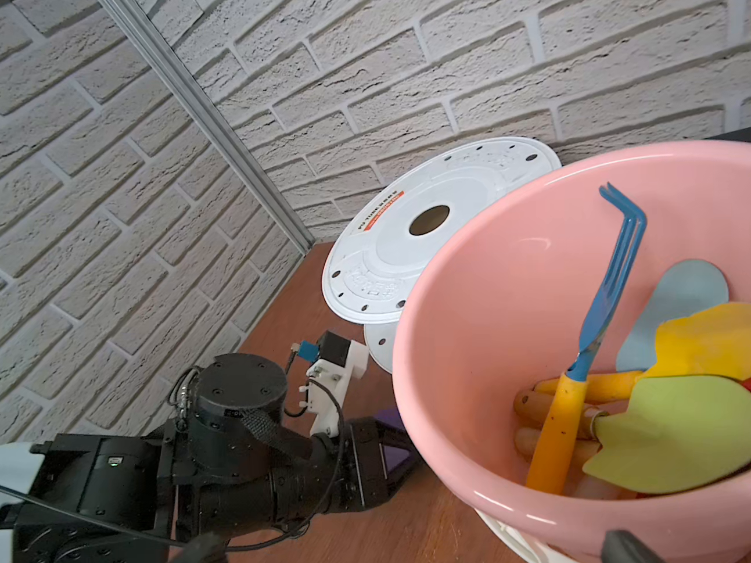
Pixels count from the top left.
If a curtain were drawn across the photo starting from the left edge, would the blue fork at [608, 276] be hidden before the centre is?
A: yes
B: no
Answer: B: no
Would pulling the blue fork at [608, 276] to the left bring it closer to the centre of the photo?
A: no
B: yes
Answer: B: yes
